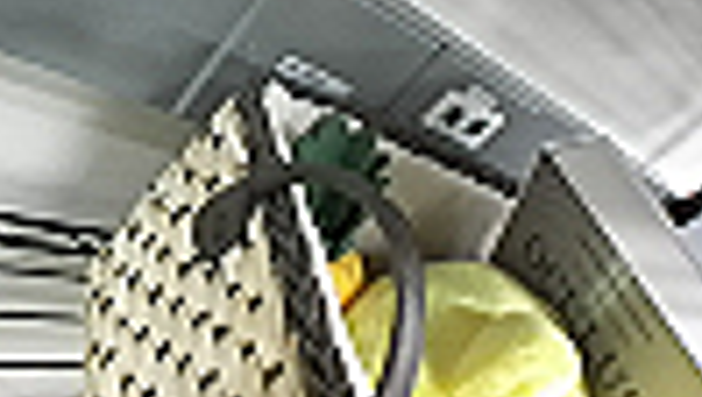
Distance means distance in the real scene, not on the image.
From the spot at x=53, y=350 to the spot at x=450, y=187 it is 408 millimeters.
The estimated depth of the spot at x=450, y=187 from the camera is 435 millimeters.
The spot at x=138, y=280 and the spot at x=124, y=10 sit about 142 millimeters from each other.
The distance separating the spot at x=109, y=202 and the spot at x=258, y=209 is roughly 238 millimeters.
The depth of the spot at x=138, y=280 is 340 millimeters.
